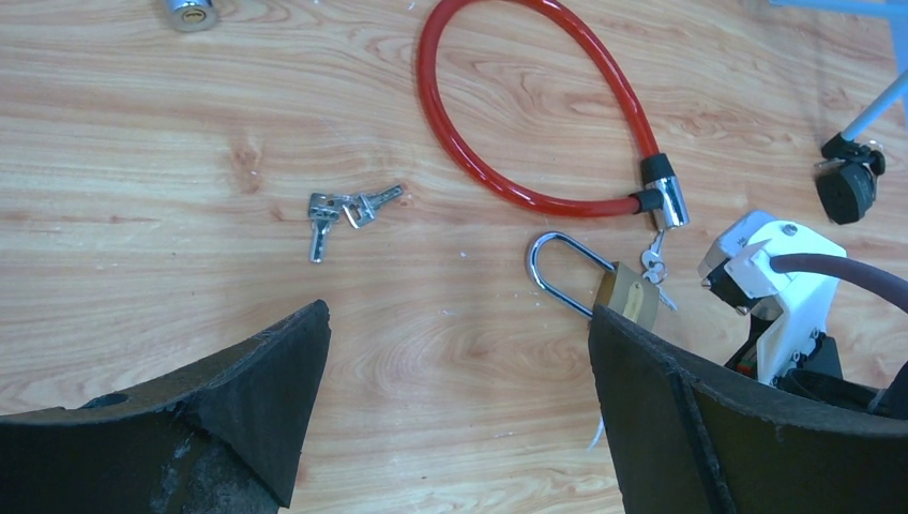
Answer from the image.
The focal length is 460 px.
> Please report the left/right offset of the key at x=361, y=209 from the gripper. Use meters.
left 0.060 meters
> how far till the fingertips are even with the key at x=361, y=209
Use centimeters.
11.9 centimeters
